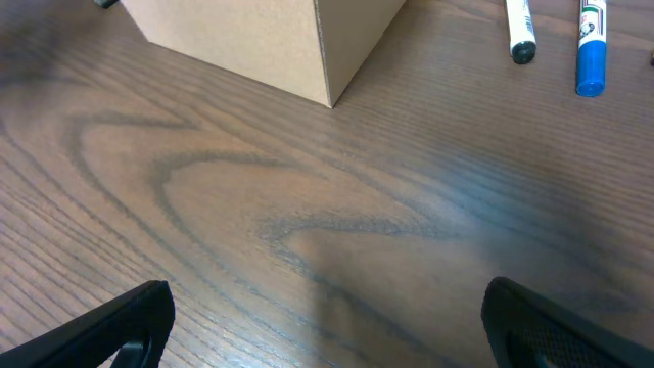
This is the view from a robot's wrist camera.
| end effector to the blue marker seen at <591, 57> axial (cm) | 16.3 |
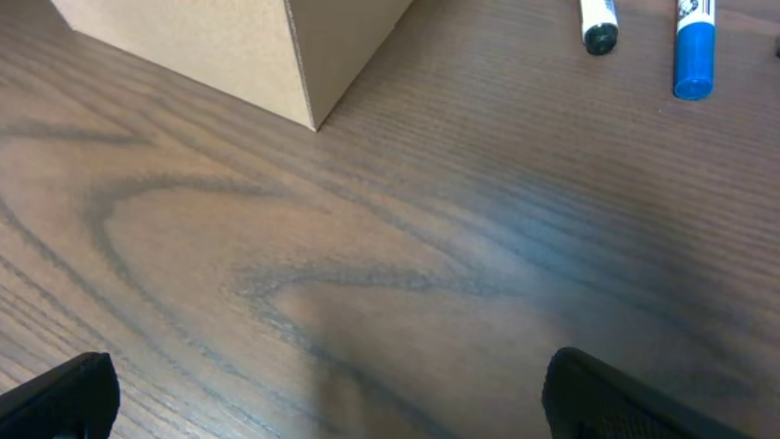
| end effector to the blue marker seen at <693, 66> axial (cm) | 15.3 |
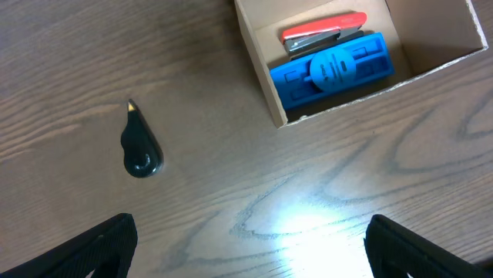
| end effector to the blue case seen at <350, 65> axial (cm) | 22.9 |
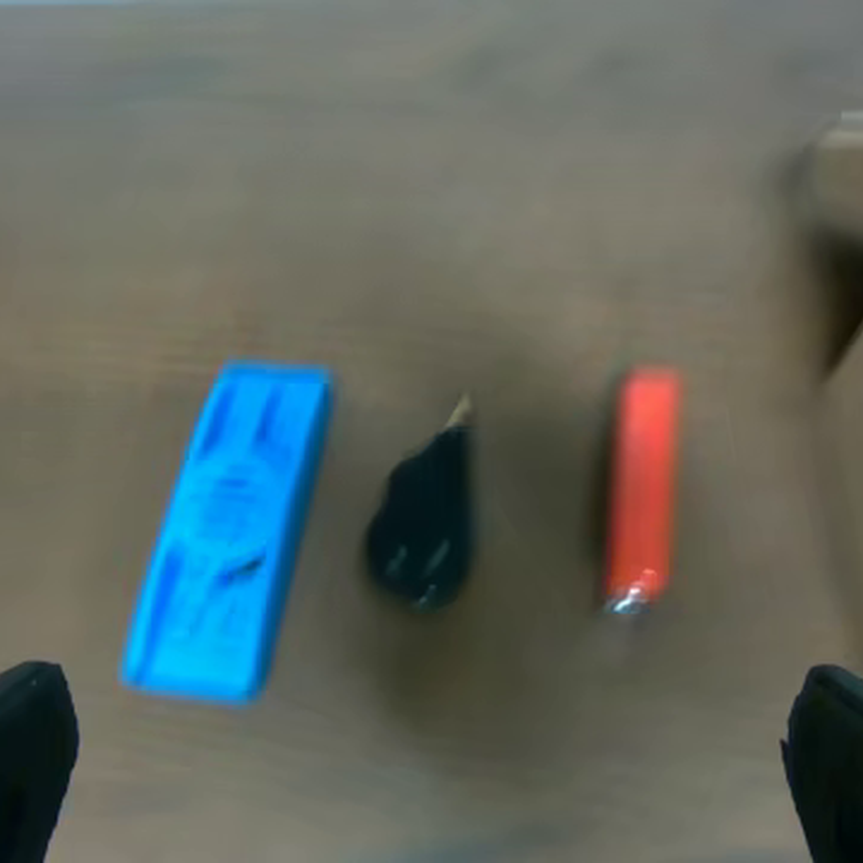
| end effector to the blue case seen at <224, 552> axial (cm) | 19.1 |
